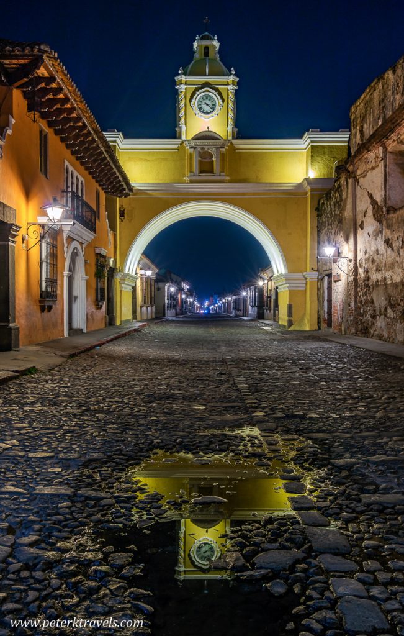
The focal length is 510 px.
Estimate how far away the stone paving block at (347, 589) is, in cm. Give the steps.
Edge pixels: (330, 587), (364, 588)
Physical size ≈ 13.4 cm
Size in pixels = sqrt((364 - 330)^2 + (588 - 587)^2) = 34 px
Distance = focal length * physical size / size in pixels = 510 * 13.4 / 34 = 201.0 cm
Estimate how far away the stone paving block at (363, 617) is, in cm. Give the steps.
Edge pixels: (338, 603), (389, 627)
Physical size ≈ 20.2 cm
Size in pixels = sqrt((389 - 338)^2 + (627 - 603)^2) = 56 px
Distance = focal length * physical size / size in pixels = 510 * 20.2 / 56 = 184.0 cm
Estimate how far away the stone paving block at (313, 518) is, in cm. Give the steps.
Edge pixels: (300, 519), (327, 519)
Physical size ≈ 14.6 cm
Size in pixels = 327 - 300 = 27 px
Distance = focal length * physical size / size in pixels = 510 * 14.6 / 27 = 275.8 cm
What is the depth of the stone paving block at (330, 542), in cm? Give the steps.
Edge pixels: (308, 539), (349, 543)
Physical size ≈ 19.5 cm
Size in pixels = sqrt((349 - 308)^2 + (543 - 539)^2) = 41 px
Distance = focal length * physical size / size in pixels = 510 * 19.5 / 41 = 242.6 cm
